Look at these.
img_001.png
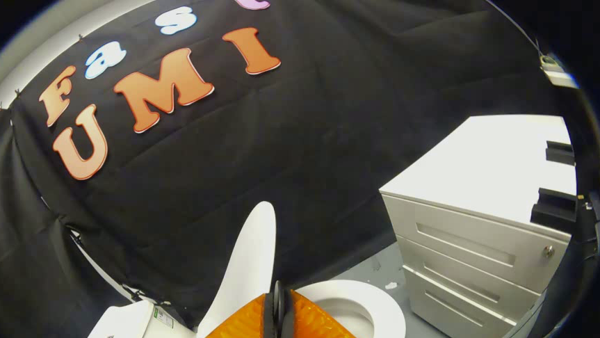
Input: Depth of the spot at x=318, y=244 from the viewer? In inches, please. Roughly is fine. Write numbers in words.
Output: Forty-nine inches.
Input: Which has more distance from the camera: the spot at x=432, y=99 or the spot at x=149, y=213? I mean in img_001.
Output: The spot at x=432, y=99.
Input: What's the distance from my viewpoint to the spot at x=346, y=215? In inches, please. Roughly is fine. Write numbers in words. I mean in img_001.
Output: Forty-nine inches.
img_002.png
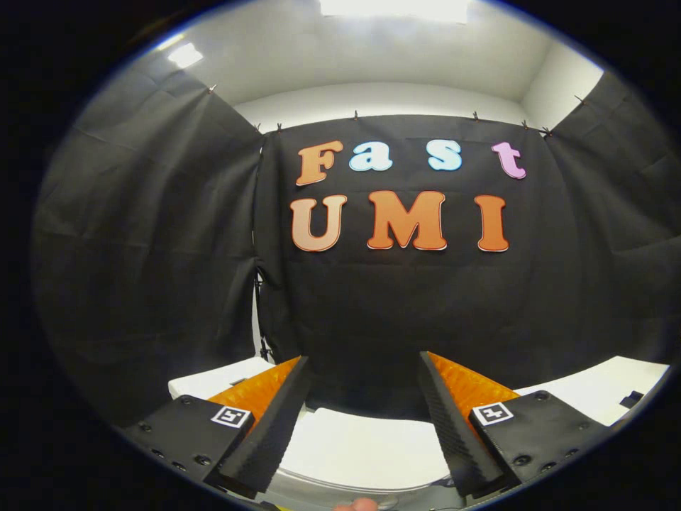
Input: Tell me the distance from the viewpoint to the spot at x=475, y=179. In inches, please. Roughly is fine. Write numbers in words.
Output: Forty inches.
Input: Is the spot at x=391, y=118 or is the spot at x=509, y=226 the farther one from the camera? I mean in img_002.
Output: The spot at x=391, y=118.
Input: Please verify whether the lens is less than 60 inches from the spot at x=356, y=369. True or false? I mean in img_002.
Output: True.
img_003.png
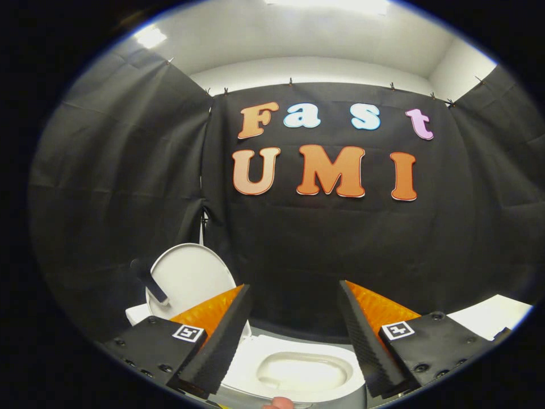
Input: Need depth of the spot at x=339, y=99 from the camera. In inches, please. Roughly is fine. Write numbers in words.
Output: Forty-two inches.
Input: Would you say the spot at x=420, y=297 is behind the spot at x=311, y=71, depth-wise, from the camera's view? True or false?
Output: False.
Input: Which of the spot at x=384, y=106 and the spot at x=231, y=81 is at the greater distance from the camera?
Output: The spot at x=231, y=81.
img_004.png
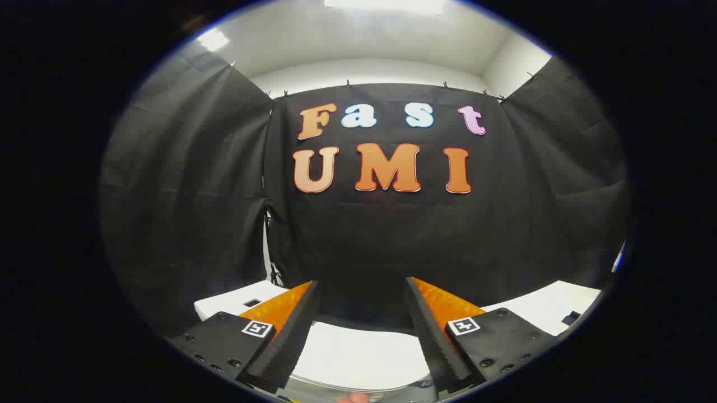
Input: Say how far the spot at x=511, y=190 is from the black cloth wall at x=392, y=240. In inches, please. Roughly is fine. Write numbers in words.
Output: Thirty-seven inches.
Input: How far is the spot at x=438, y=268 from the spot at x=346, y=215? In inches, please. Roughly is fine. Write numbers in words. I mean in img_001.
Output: Thirty-three inches.
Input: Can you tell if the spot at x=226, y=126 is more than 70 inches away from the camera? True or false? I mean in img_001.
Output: False.
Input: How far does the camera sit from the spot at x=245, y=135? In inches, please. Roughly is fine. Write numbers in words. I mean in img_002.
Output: Fifty-three inches.
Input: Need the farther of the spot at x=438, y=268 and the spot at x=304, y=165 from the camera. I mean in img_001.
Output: The spot at x=304, y=165.
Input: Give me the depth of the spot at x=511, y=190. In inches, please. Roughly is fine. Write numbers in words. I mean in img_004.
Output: Thirty-seven inches.
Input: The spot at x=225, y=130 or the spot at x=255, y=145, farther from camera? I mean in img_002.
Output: The spot at x=255, y=145.
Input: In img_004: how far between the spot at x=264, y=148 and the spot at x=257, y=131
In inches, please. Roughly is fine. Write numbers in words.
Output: Seven inches.
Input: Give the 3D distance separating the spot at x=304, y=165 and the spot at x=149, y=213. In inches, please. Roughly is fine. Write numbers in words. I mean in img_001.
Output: Thirty-three inches.
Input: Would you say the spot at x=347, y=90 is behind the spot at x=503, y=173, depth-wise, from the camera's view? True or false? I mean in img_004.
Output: True.
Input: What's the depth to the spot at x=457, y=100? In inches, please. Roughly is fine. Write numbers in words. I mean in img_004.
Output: Forty-one inches.
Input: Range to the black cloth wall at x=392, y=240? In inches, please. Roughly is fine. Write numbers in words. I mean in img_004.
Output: Forty-four inches.
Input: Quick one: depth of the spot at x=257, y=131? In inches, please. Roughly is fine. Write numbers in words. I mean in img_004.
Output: Forty-seven inches.
